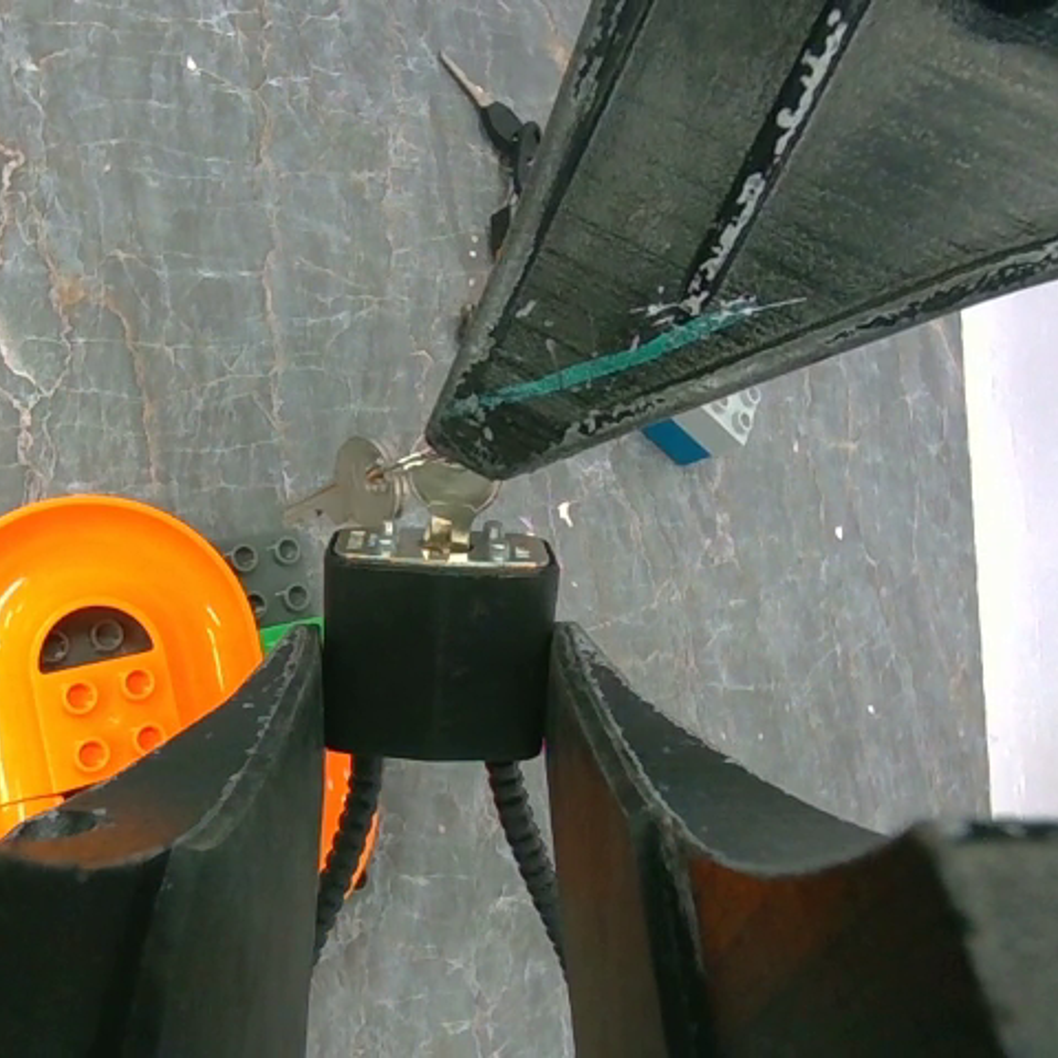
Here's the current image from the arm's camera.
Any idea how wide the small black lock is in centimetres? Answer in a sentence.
To fit around the small black lock, the fingers should spread 3.2 centimeters.

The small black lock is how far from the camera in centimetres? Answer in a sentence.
The distance from the camera to the small black lock is 13.3 centimeters.

